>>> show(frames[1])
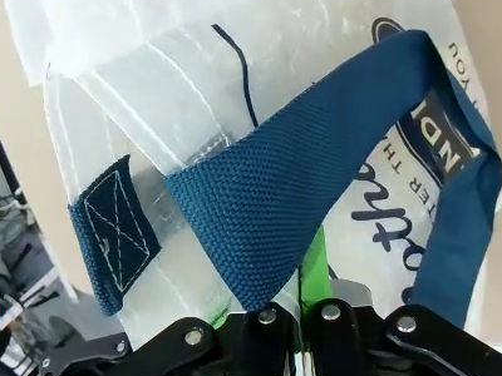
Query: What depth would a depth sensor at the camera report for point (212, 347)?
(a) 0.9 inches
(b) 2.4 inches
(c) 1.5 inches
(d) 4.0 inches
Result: (d)
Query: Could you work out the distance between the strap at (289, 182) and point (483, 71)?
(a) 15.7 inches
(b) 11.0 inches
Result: (b)
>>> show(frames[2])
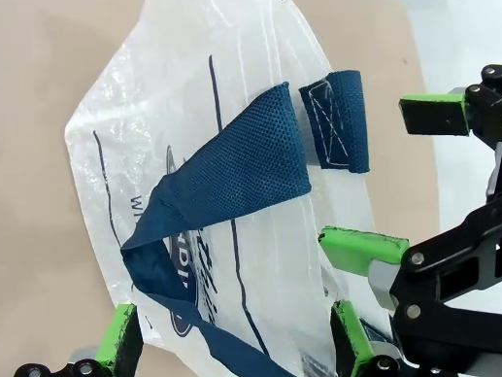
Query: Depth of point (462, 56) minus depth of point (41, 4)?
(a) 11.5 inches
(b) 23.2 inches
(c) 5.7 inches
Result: (b)
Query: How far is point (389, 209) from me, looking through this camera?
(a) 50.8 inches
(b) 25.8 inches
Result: (b)
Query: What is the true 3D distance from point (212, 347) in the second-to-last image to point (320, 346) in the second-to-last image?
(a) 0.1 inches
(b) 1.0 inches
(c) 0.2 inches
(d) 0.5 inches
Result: (b)
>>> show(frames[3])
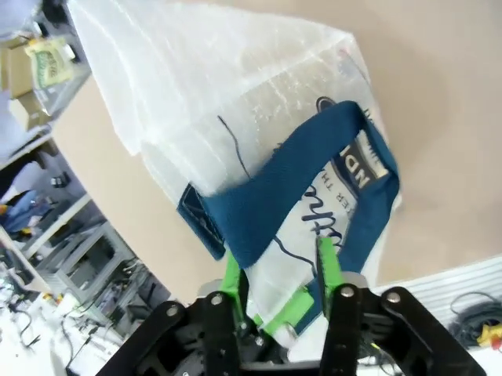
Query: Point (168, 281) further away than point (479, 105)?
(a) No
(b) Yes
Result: (b)
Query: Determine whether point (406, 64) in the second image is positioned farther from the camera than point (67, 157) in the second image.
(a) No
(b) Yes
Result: (b)
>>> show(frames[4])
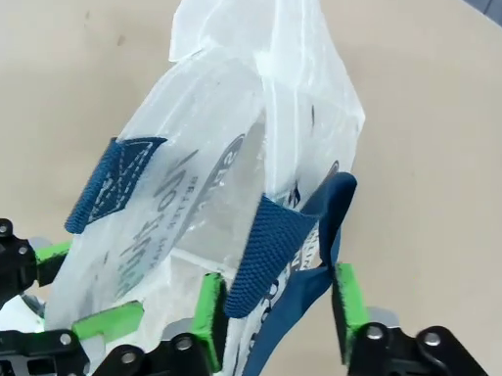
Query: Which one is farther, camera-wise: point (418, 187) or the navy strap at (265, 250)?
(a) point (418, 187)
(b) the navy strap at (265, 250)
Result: (a)
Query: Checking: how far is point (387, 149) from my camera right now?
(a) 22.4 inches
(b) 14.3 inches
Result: (b)
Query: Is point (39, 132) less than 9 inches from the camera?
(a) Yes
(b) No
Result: (b)
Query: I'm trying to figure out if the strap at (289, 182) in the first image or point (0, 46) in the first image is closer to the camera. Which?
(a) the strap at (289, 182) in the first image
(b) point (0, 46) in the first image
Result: (a)
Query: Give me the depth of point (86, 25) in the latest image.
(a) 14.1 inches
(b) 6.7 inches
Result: (a)
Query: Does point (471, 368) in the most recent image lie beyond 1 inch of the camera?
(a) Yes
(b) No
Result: (a)
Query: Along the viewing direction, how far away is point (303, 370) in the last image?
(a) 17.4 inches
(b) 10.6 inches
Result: (a)
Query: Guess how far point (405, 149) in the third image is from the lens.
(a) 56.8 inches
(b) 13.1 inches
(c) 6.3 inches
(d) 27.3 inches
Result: (b)
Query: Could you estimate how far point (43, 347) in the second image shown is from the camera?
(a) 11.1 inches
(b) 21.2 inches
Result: (a)
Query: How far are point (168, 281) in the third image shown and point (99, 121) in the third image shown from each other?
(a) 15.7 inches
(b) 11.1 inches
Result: (a)
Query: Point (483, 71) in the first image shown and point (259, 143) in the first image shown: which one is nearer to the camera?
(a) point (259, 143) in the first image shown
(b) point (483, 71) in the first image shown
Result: (a)
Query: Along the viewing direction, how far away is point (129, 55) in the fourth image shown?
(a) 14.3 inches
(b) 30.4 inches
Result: (a)
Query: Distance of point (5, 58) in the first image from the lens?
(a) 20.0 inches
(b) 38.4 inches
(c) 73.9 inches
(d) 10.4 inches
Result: (a)
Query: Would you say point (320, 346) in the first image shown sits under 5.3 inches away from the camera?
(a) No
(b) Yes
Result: (b)
